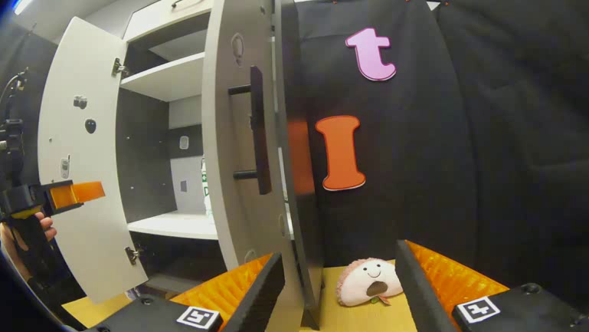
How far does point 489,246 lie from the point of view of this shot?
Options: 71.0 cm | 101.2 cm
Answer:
71.0 cm
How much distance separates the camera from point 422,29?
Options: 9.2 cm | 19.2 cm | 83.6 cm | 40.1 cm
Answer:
83.6 cm
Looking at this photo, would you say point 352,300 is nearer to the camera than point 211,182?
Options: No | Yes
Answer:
No
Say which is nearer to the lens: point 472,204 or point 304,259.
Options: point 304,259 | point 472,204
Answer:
point 304,259
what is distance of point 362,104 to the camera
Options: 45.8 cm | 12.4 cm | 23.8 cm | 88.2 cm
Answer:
88.2 cm
